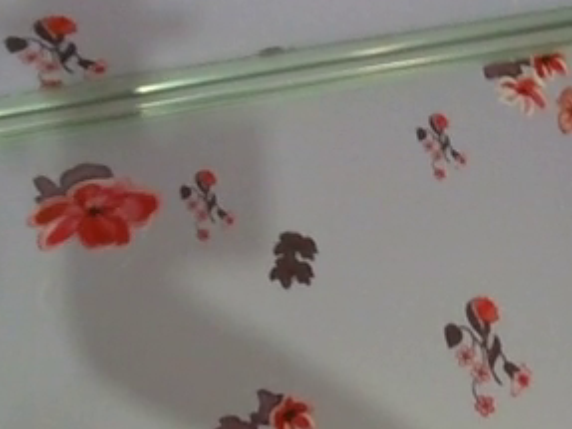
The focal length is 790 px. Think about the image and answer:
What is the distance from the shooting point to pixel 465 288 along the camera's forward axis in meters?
0.770

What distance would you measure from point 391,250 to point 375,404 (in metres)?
0.153

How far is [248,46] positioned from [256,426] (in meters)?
0.360

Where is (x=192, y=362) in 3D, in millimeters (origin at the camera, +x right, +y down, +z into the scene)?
(-87, 138, 728)

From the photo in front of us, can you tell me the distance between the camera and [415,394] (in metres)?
0.735

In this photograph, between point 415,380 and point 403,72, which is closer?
point 415,380

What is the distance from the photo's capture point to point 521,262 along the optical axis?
78.4 cm

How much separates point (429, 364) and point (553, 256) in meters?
0.175

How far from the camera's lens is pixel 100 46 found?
2.368 feet

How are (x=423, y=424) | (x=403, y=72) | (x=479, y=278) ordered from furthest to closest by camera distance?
(x=403, y=72) → (x=479, y=278) → (x=423, y=424)

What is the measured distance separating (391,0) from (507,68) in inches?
6.65

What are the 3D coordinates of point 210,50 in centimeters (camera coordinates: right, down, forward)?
(-7.0, -15.2, 76.9)

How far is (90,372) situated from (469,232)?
392 millimetres

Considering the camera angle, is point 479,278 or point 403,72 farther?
point 403,72

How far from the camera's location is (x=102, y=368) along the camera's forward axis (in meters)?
0.721

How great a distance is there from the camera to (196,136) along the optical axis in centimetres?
79.5

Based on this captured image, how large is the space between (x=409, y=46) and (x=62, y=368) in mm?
466

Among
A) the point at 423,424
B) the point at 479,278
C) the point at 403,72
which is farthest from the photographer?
the point at 403,72

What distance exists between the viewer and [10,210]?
2.489 feet

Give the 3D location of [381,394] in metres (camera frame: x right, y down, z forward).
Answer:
(0.091, 0.171, 0.732)

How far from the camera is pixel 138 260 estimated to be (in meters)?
0.754

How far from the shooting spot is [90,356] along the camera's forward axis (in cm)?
72.3
